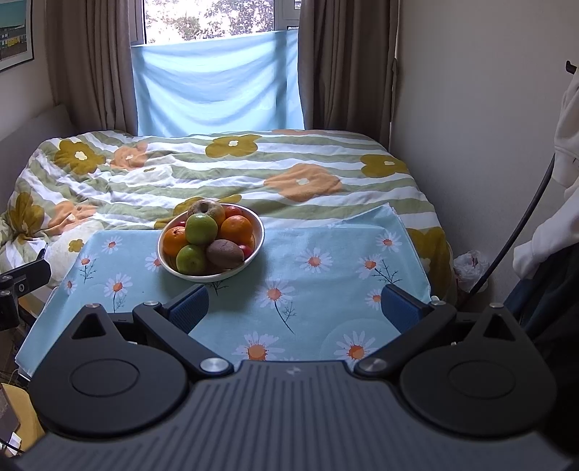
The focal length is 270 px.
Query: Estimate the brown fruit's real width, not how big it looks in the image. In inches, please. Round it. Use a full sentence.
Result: Width-wise, the brown fruit comes in at 2 inches.
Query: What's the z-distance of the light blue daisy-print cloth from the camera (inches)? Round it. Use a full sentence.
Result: The depth of the light blue daisy-print cloth is 17 inches.
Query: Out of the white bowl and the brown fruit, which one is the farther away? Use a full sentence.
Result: Depth comparison of the white bowl and the brown fruit: the farther is the white bowl.
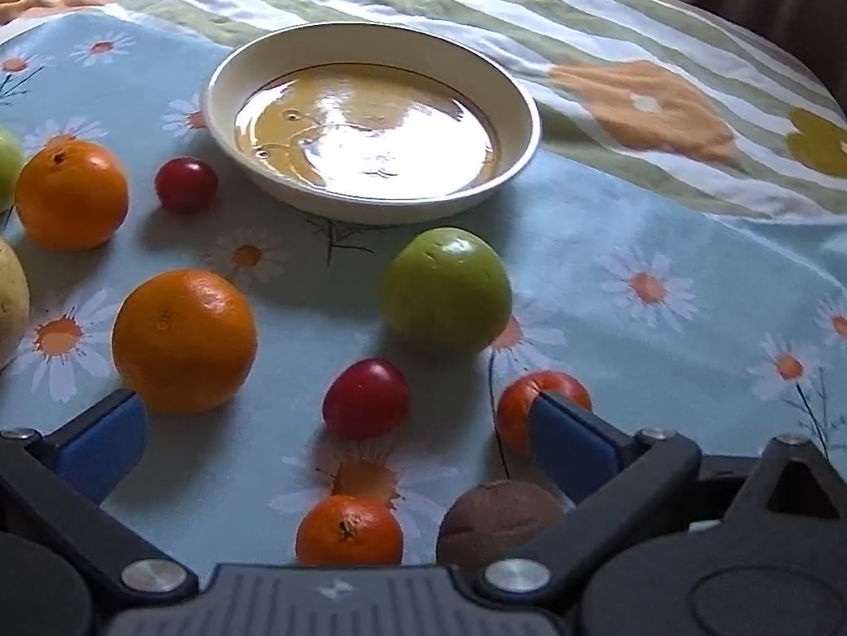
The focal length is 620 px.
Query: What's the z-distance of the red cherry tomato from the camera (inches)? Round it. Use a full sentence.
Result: The depth of the red cherry tomato is 9 inches.
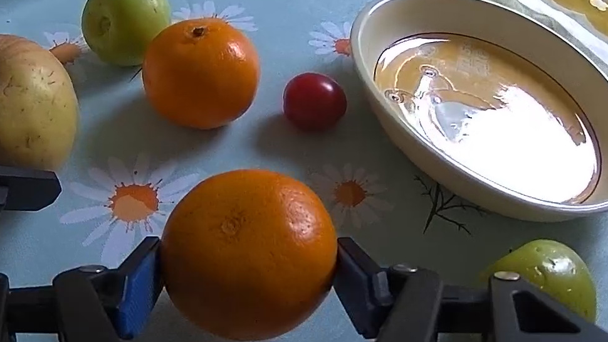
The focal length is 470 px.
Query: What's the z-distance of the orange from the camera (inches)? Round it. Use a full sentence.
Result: The depth of the orange is 5 inches.
